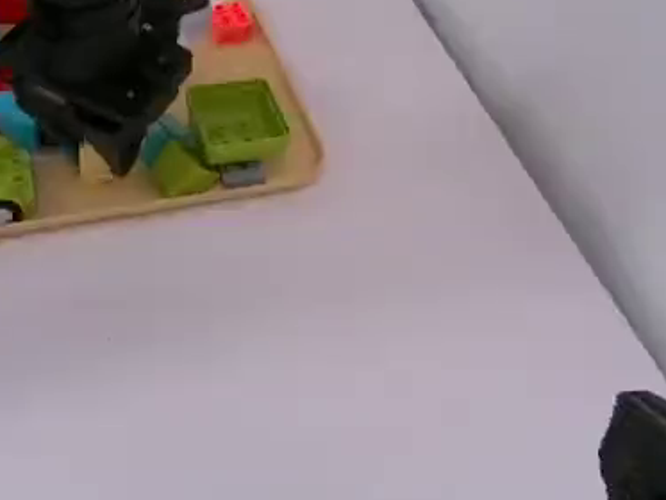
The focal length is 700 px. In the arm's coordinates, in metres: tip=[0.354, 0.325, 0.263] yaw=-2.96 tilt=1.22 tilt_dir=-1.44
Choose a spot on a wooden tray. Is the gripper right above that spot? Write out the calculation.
Wooden tray: at (56, 222)
Where the gripper would land: below the image
Gap right in the image ≈ -0.109 m
Gap up in the image ≈ 0.260 m
Image right, in the arm's axes = (cos(yaw), sin(yaw)) = (cos(-2.96), sin(-2.96)) = (-0.984, -0.181)
Image up, in the arm's axes = (-sin(yaw), cos(yaw)) = (0.181, -0.984)
Move = gap right × image right + gap up × image up = -0.109 × (-0.984, -0.181) + 0.260 × (0.181, -0.984) = (0.154, -0.236) m
Goal = tip + move = (0.354, 0.325) + (0.154, -0.236) = (0.508, 0.089) m
Distance to move = √(0.154² + (-0.236)²) = 0.282 m
Lined up (within 0.02 m)? 0.282 ≥ 0.02, so no
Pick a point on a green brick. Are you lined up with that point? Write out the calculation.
Green brick: at (236, 120)
Where the gripper would land: below the image
Gap right in the image ≈ 0.006 m
Gap up in the image ≈ 0.344 m
Image right, in the arm's axes = (cos(yaw), sin(yaw)) = (cos(-2.96), sin(-2.96)) = (-0.984, -0.181)
Image up, in the arm's axes = (-sin(yaw), cos(yaw)) = (0.181, -0.984)
Move = gap right × image right + gap up × image up = 0.006 × (-0.984, -0.181) + 0.344 × (0.181, -0.984) = (0.056, -0.340) m
Goal = tip + move = (0.354, 0.325) + (0.056, -0.340) = (0.410, -0.015) m
Distance to move = √(0.056² + (-0.340)²) = 0.345 m
Lined up (within 0.02 m)? 0.345 ≥ 0.02, so no
